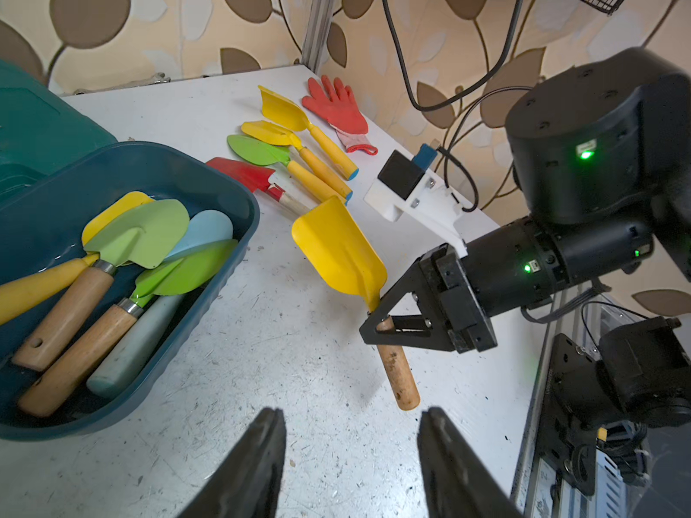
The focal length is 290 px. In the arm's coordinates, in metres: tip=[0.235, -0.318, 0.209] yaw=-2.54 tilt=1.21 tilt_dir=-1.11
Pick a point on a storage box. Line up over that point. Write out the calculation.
Storage box: at (166, 352)
Spot straight below the gripper: (270, 484)
Gap right in the picture ≈ -0.095 m
Gap up in the picture ≈ 0.064 m
Picture right, in the arm's axes = (cos(yaw), sin(yaw)) = (cos(-2.54), sin(-2.54)) = (-0.824, -0.566)
Picture up, in the arm's axes = (-sin(yaw), cos(yaw)) = (0.566, -0.824)
Move = gap right × picture right + gap up × picture up = -0.095 × (-0.824, -0.566) + 0.064 × (0.566, -0.824) = (0.115, 0.001) m
New position = tip + move = (0.235, -0.318) + (0.115, 0.001) = (0.350, -0.317) m
Distance to move = √(0.115² + 0.001²) = 0.115 m
Lined up before moving (within 0.02 m)? 0.115 ≥ 0.02, so no
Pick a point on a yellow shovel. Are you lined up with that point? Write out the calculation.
Yellow shovel: at (339, 254)
Spot straight below the gripper: (270, 484)
Gap right in the picture ≈ 0.016 m
Gap up in the picture ≈ 0.140 m
Picture right, in the arm's axes = (cos(yaw), sin(yaw)) = (cos(-2.54), sin(-2.54)) = (-0.824, -0.566)
Picture up, in the arm's axes = (-sin(yaw), cos(yaw)) = (0.566, -0.824)
Move = gap right × picture right + gap up × picture up = 0.016 × (-0.824, -0.566) + 0.140 × (0.566, -0.824) = (0.066, -0.124) m
New position = tip + move = (0.235, -0.318) + (0.066, -0.124) = (0.301, -0.442) m
Distance to move = √(0.066² + (-0.124)²) = 0.140 m
Lined up (within 0.02 m)? 0.140 ≥ 0.02, so no
